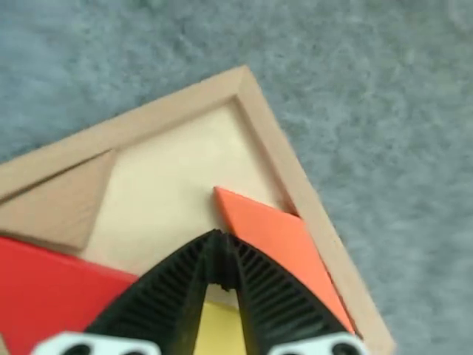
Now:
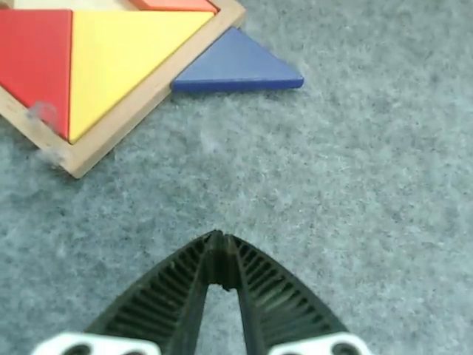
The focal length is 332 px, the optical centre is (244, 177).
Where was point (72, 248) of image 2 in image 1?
out of view
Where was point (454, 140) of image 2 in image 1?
out of view
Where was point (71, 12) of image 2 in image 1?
hidden
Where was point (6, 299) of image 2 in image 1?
out of view
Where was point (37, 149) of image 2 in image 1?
out of view
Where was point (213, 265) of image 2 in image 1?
on the gripper
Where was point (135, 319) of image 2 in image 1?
on the gripper
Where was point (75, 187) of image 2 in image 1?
out of view
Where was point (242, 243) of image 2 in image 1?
on the gripper
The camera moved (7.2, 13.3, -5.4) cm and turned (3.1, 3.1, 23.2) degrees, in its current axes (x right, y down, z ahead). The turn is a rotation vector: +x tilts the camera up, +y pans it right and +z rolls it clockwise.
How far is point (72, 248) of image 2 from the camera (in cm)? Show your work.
In image 1: out of view, so can't triangulate
Estimated depth ≈ 14.1 cm
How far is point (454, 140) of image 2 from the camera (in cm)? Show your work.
In image 1: out of view, so can't triangulate
Estimated depth ≈ 18.2 cm
